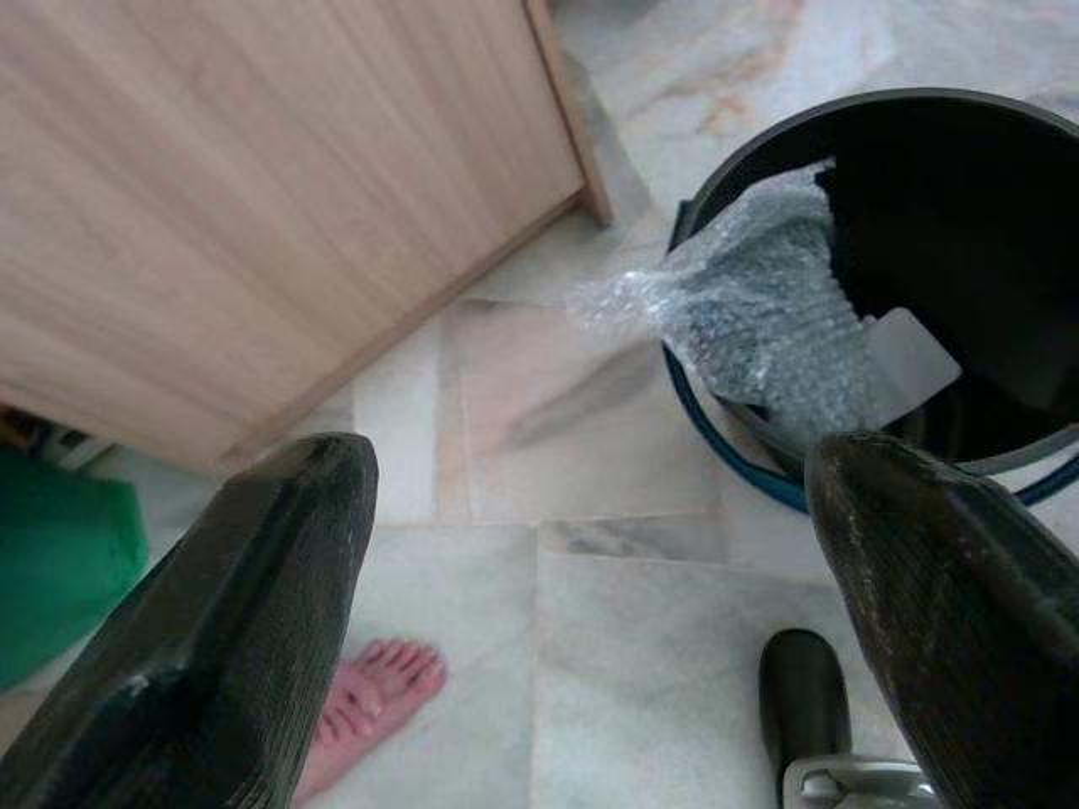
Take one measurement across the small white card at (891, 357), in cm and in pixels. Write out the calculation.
Physical span ≈ 8.8 cm
Edge pixels: (870, 327), (923, 401)
Apparent span = sqrt((923 - 870)^2 + (401 - 327)^2) = 91 px
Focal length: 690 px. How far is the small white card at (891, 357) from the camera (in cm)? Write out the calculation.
Distance = focal length * physical span / apparent span = 690 * 8.8 / 91 = 66.7 cm
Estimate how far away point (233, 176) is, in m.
0.56
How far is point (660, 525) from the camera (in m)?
0.72
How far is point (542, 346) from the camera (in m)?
0.84
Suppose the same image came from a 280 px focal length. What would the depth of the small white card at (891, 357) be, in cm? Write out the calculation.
Distance = focal length * physical span / apparent span = 280 * 8.8 / 91 = 27.1 cm
